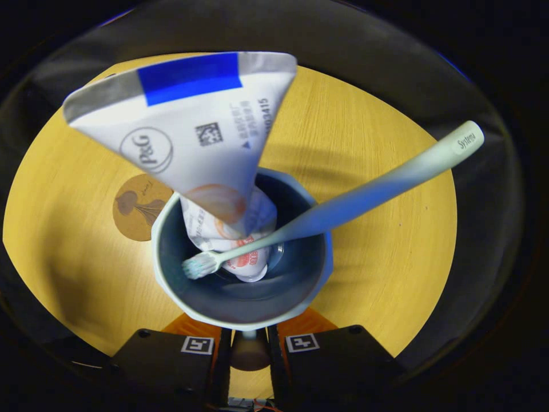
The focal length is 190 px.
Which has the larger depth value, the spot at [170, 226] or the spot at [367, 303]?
The spot at [367, 303]
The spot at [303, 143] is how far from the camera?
About 219 mm
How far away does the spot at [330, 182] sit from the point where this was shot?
About 212 mm
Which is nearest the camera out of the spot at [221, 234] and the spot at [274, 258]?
The spot at [221, 234]
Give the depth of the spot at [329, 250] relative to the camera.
About 80 mm
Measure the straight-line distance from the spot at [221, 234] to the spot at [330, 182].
About 170 mm
